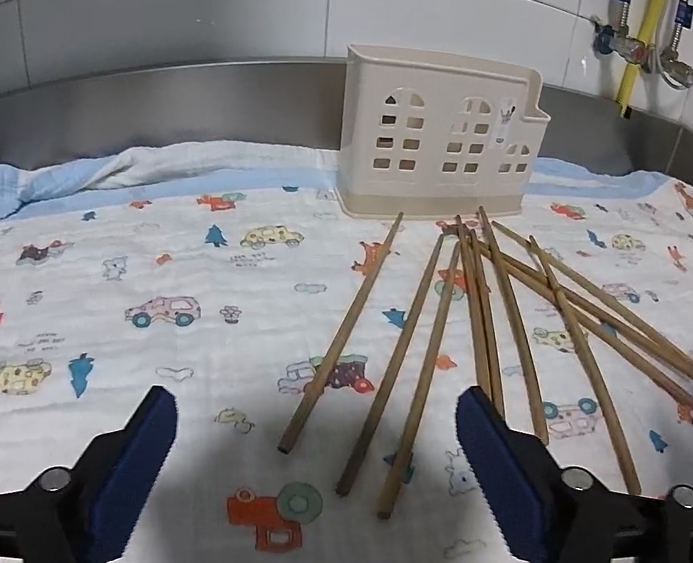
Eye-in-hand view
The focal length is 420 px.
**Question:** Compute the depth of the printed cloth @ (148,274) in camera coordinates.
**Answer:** Depth: 28.9 centimetres.

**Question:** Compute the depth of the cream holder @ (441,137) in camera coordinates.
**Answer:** Depth: 33.2 centimetres.

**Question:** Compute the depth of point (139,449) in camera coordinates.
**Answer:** Depth: 7.9 centimetres.

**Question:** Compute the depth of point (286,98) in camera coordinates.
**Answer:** Depth: 39.8 centimetres.

